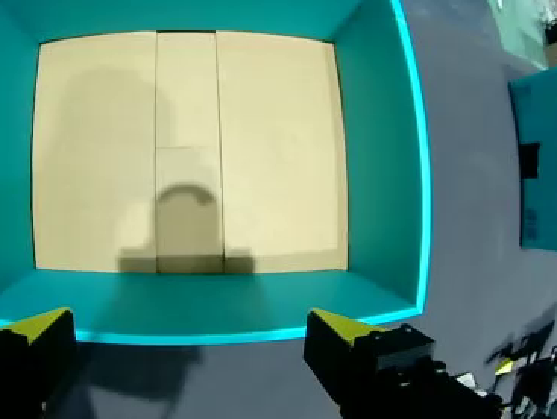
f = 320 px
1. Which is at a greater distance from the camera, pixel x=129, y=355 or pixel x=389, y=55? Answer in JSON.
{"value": "pixel x=129, y=355"}
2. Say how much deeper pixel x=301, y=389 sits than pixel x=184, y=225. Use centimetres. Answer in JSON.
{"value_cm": 5.2}
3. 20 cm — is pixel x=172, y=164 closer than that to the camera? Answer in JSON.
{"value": false}
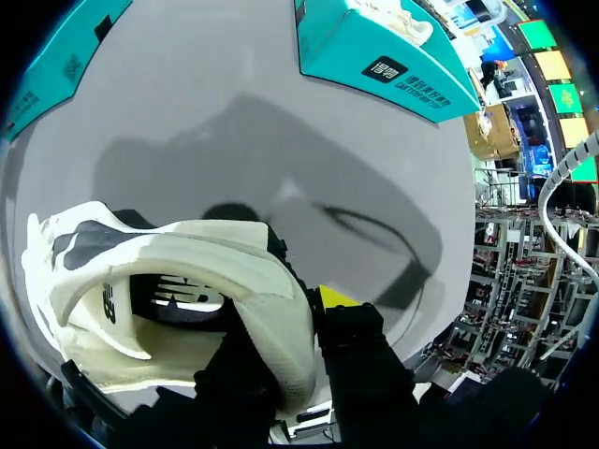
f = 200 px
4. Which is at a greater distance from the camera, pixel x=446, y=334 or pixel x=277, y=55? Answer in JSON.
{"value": "pixel x=446, y=334"}
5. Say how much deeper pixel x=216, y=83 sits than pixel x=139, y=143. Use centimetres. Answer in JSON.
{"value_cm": 3.2}
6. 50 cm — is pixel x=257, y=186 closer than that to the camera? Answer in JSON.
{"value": true}
